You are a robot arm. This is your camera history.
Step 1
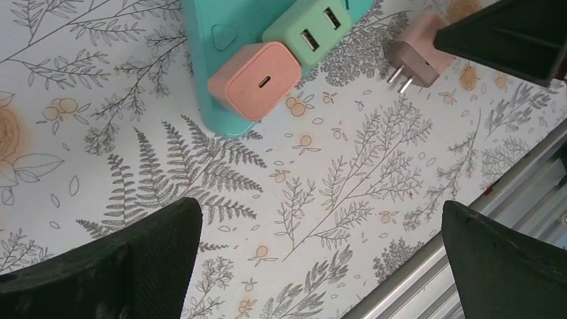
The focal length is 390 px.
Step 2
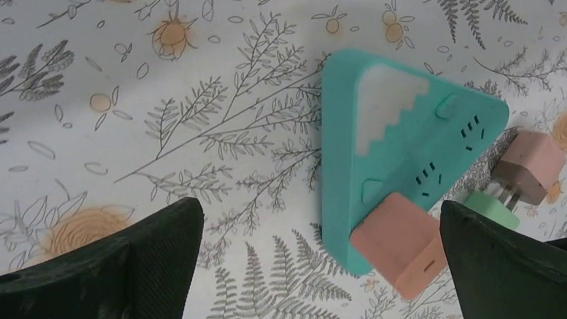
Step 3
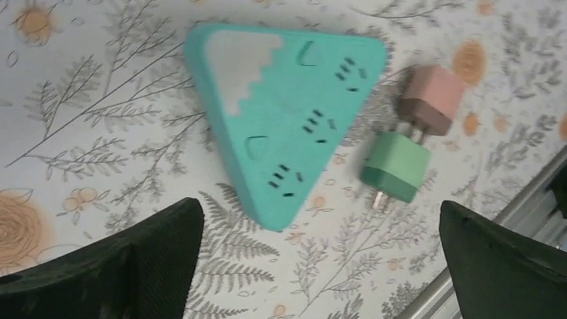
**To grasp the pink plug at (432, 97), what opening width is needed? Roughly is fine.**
0.04 metres

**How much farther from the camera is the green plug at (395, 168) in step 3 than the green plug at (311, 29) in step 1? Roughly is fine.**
0.09 metres

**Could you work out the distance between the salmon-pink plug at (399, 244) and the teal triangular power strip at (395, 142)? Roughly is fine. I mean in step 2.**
0.06 metres

